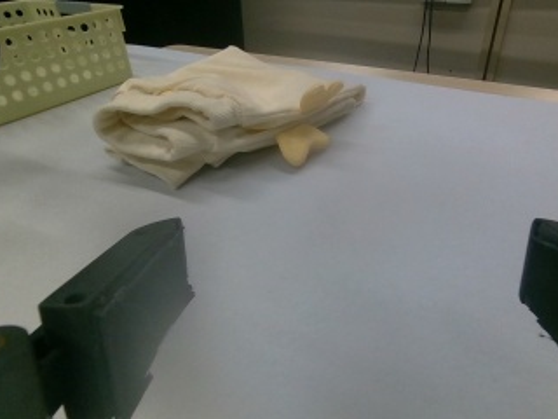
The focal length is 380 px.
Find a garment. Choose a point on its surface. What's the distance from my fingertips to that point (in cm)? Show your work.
Where the fingertips would meet: pixel (348, 231), depth ≈ 11.2 cm
Garment: pixel (218, 105), depth ≈ 25.1 cm
Ahead = object depth - fingertip depth = 25.1 - 11.2 = 13.9 cm
Right of the fingertips ≈ -7.5 cm
Down from the fingertips ≈ -7.5 cm
Distance = sqrt(ahead^2 + right^2 + down^2) = sqrt(13.9^2 + (-7.5)^2 + (-7.5)^2) = 17.5 cm
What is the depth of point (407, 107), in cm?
36.7
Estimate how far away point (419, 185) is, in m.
0.260
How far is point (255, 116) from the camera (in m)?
0.266
